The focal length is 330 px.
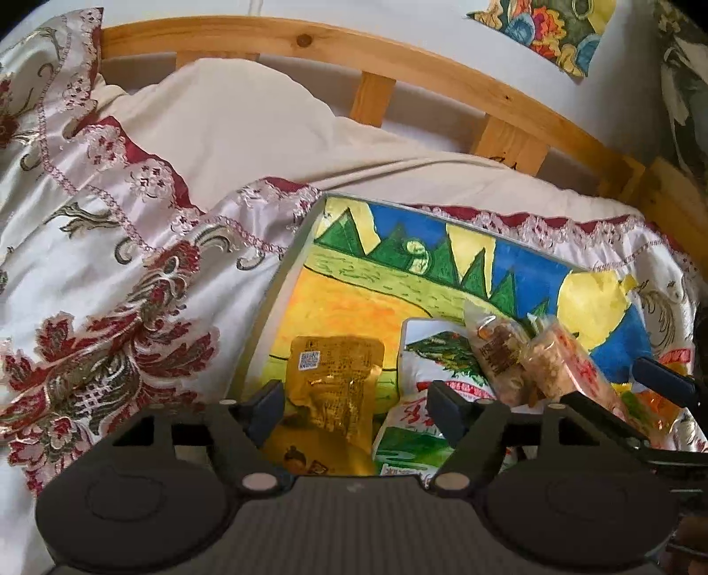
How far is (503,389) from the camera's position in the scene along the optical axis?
0.182 m

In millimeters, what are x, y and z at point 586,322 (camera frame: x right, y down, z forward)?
(242, 15, 286)

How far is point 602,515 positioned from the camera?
0.039 meters

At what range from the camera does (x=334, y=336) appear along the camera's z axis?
0.739 ft

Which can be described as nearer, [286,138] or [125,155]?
[125,155]

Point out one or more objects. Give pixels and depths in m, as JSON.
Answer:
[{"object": "painted board", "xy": [354, 304], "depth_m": 0.251}]

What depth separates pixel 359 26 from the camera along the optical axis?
0.338m

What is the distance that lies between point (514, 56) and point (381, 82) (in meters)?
0.238

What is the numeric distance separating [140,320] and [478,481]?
7.53 inches

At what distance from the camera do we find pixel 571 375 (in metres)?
0.145

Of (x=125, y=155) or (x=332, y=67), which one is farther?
(x=332, y=67)

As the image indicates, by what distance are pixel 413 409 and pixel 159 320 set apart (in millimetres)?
168

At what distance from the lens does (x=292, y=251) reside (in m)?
0.241

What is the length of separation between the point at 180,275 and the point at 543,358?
226 millimetres

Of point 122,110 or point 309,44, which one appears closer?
point 122,110

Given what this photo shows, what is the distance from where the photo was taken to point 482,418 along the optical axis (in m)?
0.091

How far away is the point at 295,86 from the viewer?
0.318 metres

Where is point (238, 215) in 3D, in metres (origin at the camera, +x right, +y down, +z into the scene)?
(-0.096, -0.075, 0.247)
